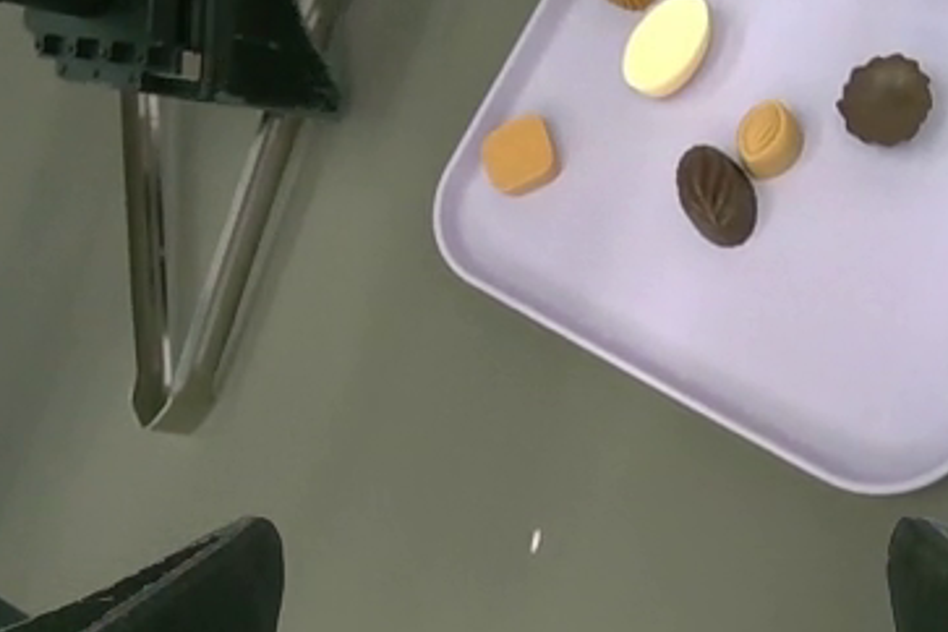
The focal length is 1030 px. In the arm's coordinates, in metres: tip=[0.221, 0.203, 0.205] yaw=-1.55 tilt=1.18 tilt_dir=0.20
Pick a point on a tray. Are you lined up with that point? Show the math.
Tray: at (860, 340)
Spot straight below the gripper: (825, 616)
Error right in the image ≈ 0.017 m
Error up in the image ≈ 0.088 m
Image right, in the arm's axes = (cos(yaw), sin(yaw)) = (cos(-1.55), sin(-1.55)) = (0.021, -1.000)
Image up, in the arm's axes = (-sin(yaw), cos(yaw)) = (1.000, 0.021)
Move = error right * image right + error up * image up = 0.017 * (0.021, -1.000) + 0.088 * (1.000, 0.021) = (0.088, -0.015) m
New position = tip + move = (0.221, 0.203) + (0.088, -0.015) = (0.309, 0.188) m
Distance to move = sqrt(0.088^2 + (-0.015)^2) = 0.089 m
Lined up (within 0.02 m)? 0.089 >= 0.02, so no
